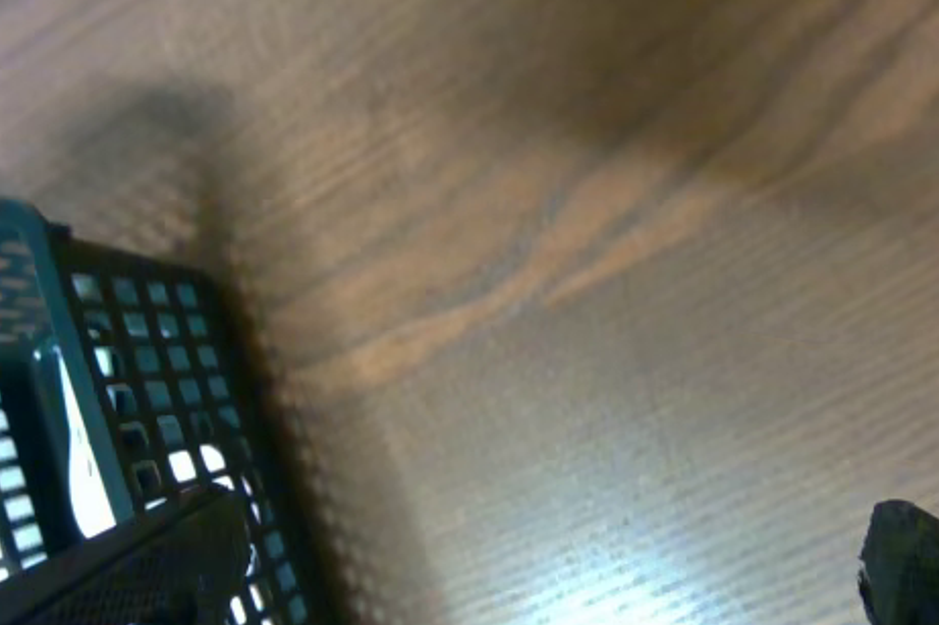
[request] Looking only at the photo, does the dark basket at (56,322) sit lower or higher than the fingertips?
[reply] Higher
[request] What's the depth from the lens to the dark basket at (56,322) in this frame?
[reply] 18.3 cm
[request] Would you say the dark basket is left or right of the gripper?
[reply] Left
